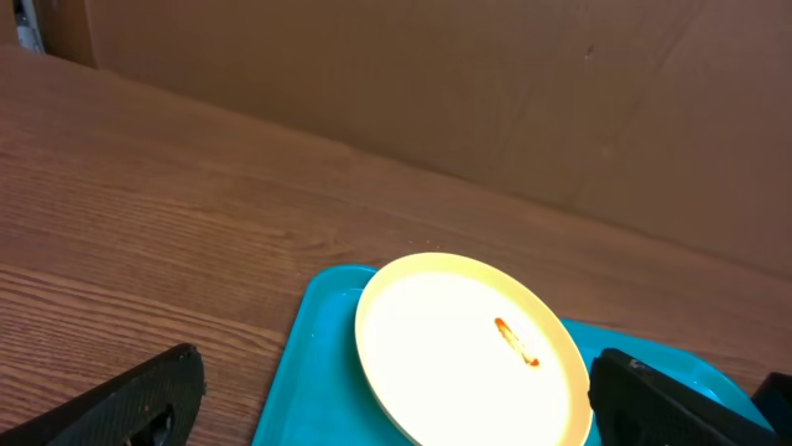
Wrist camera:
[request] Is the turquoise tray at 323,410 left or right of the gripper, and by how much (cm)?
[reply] left by 4.6
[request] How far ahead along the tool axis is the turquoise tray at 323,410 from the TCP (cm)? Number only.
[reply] 10.5
